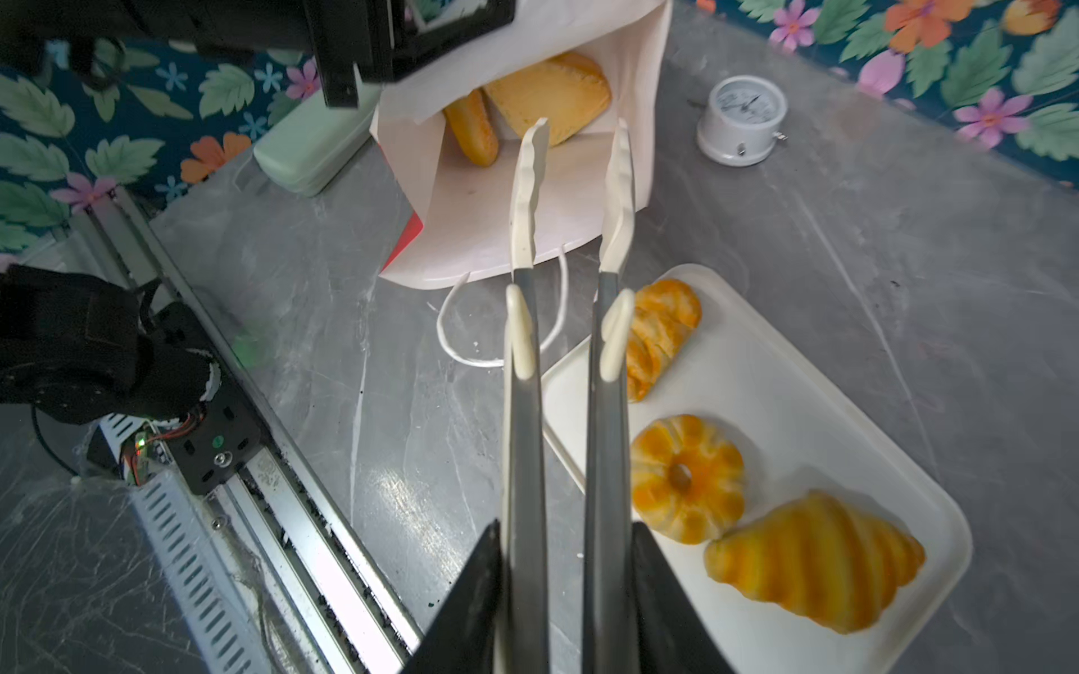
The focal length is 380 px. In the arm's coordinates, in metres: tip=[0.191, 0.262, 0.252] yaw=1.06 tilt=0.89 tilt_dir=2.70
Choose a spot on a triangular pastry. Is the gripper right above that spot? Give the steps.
Triangular pastry: at (554, 97)
Going straight down, the gripper lands at: (560, 540)
Gap right in the image ≈ -0.018 m
Gap up in the image ≈ 0.334 m
Image right, in the arm's axes = (cos(yaw), sin(yaw)) = (cos(1.06), sin(1.06)) = (0.489, 0.872)
Image up, in the arm's axes = (-sin(yaw), cos(yaw)) = (-0.872, 0.489)
Move = gap right × image right + gap up × image up = -0.018 × (0.489, 0.872) + 0.334 × (-0.872, 0.489) = (-0.300, 0.148) m
Target = tip + move = (0.191, 0.262) + (-0.300, 0.148) = (-0.109, 0.410) m
Distance to move = √((-0.300)² + 0.148²) = 0.335 m
Lined up (within 0.02 m)? 0.335 ≥ 0.02, so no
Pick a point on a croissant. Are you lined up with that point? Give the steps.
Croissant: at (817, 563)
Going straight down, the gripper lands at: (560, 540)
Gap right in the image ≈ 0.154 m
Gap up in the image ≈ -0.028 m
Image right, in the arm's axes = (cos(yaw), sin(yaw)) = (cos(1.06), sin(1.06)) = (0.489, 0.872)
Image up, in the arm's axes = (-sin(yaw), cos(yaw)) = (-0.872, 0.489)
Move = gap right × image right + gap up × image up = 0.154 × (0.489, 0.872) + (-0.028) × (-0.872, 0.489) = (0.100, 0.121) m
Target = tip + move = (0.191, 0.262) + (0.100, 0.121) = (0.291, 0.383) m
Distance to move = √(0.100² + 0.121²) = 0.157 m
Lined up (within 0.02 m)? 0.157 ≥ 0.02, so no
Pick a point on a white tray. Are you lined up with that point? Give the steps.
White tray: at (817, 409)
Going straight down, the gripper lands at: (560, 540)
Gap right in the image ≈ 0.202 m
Gap up in the image ≈ 0.077 m
Image right, in the arm's axes = (cos(yaw), sin(yaw)) = (cos(1.06), sin(1.06)) = (0.489, 0.872)
Image up, in the arm's axes = (-sin(yaw), cos(yaw)) = (-0.872, 0.489)
Move = gap right × image right + gap up × image up = 0.202 × (0.489, 0.872) + 0.077 × (-0.872, 0.489) = (0.032, 0.214) m
Target = tip + move = (0.191, 0.262) + (0.032, 0.214) = (0.223, 0.476) m
Distance to move = √(0.032² + 0.214²) = 0.216 m
Lined up (within 0.02 m)? 0.216 ≥ 0.02, so no
